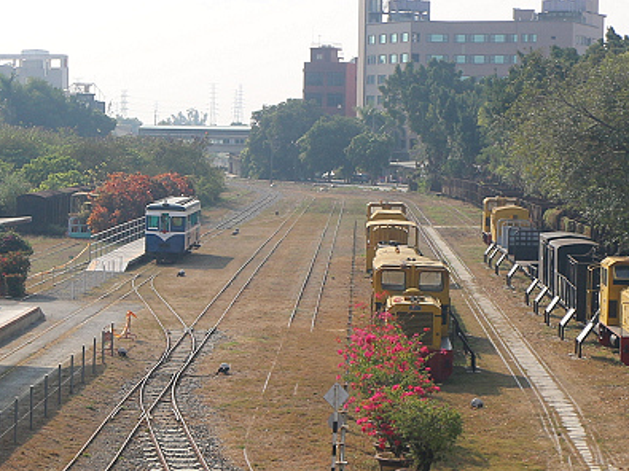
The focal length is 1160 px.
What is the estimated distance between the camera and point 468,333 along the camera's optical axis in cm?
4348

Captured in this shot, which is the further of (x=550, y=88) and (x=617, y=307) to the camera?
(x=550, y=88)

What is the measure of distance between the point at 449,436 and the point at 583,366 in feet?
51.0

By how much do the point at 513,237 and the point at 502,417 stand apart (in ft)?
108

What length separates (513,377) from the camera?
3541cm

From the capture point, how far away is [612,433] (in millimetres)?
28486

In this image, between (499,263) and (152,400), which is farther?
(499,263)

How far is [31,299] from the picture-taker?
4814 cm

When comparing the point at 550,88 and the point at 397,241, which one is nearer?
the point at 397,241

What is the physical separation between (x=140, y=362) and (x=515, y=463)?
46.4 feet

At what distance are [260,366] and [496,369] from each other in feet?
24.0

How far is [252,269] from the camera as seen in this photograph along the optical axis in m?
61.1

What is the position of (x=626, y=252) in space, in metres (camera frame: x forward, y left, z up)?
(51.96, -13.47, -0.73)

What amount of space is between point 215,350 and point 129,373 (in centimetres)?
478

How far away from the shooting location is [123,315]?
147 ft

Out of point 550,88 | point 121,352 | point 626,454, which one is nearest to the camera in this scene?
point 626,454

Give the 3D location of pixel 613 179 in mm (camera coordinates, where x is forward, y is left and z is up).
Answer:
(47408, -11802, 2240)

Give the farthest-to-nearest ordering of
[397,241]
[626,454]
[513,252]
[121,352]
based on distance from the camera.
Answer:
[513,252]
[397,241]
[121,352]
[626,454]

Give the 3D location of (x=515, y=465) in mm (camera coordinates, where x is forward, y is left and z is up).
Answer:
(25356, -4255, -4931)

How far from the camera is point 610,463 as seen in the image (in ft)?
84.2

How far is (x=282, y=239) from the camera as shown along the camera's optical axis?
79.1m

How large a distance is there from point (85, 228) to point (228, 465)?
51.6m

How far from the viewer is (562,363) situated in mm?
37880
